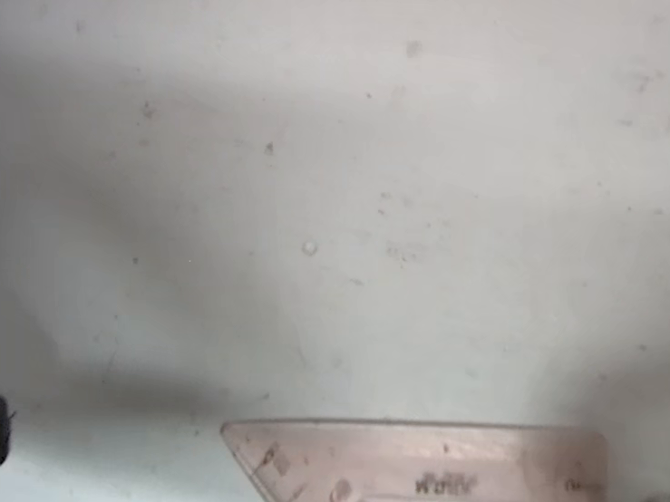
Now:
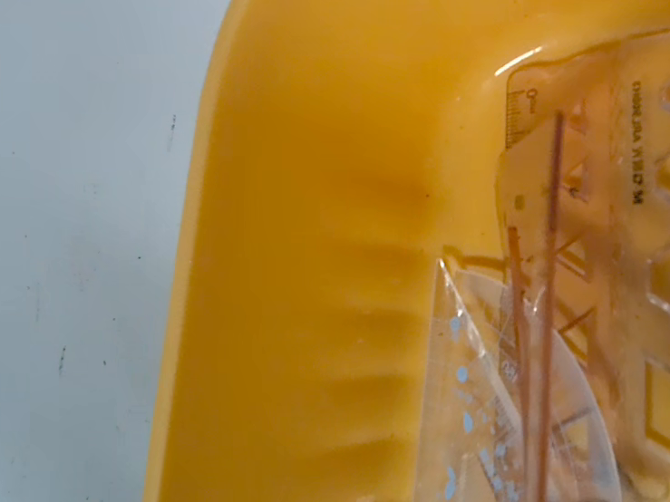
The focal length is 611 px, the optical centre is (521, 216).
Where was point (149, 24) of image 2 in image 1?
out of view
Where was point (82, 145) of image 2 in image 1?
out of view
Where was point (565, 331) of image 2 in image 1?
out of view
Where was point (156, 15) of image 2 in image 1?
out of view
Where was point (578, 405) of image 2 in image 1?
out of view
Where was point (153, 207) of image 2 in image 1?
out of view
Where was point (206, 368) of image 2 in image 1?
out of view
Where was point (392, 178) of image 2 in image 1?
out of view
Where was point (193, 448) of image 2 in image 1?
out of view
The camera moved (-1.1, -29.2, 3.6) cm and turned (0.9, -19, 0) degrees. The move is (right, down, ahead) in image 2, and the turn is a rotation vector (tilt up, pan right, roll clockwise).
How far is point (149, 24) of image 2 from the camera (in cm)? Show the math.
Match in image 1: out of view, so can't triangulate
Depth by eye: about 26.4 cm
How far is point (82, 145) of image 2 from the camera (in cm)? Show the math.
Match in image 1: out of view, so can't triangulate
Depth by eye: about 28.4 cm
